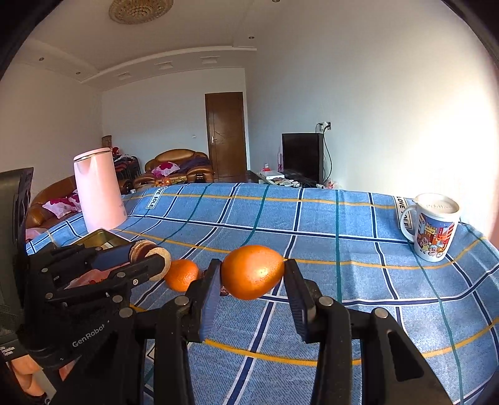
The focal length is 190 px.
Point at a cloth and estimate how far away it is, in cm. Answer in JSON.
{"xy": [167, 168], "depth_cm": 325.5}
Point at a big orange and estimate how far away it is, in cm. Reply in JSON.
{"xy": [252, 269], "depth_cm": 10.4}
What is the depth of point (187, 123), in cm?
374.1
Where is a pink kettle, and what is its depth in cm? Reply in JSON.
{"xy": [103, 208], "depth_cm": 38.4}
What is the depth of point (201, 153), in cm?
379.1
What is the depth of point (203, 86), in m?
3.512
